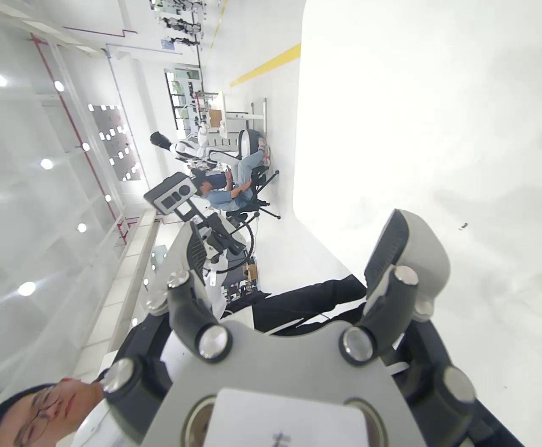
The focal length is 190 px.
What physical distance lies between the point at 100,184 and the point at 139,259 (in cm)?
223.7

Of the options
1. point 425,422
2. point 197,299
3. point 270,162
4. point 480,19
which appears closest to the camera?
point 425,422

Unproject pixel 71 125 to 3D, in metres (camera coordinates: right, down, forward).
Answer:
(-5.073, -1.964, 4.432)

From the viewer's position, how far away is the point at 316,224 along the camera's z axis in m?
0.548

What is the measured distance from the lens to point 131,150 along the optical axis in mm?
5472

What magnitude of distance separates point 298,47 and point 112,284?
19.982 feet

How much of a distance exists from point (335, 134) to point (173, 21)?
7143 mm

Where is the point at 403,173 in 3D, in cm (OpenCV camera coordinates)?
(17.8, -5.4, 28.7)

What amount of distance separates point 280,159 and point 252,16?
203.2 centimetres

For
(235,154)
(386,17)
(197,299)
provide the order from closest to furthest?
(197,299)
(386,17)
(235,154)

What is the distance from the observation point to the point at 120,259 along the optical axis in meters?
4.925

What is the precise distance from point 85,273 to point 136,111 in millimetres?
4341

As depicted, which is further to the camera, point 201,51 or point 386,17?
point 201,51

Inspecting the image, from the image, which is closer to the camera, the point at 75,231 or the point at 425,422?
the point at 425,422

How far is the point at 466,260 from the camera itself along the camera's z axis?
231mm

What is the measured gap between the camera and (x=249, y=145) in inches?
111.79

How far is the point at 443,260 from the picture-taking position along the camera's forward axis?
0.075 m

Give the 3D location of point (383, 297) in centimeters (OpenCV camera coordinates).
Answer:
(3.3, 3.0, 6.4)

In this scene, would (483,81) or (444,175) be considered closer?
(483,81)

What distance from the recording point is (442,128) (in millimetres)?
233

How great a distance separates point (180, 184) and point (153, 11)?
740.2 cm

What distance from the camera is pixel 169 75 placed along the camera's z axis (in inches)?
217.70

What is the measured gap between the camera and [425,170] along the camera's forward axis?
25.8cm
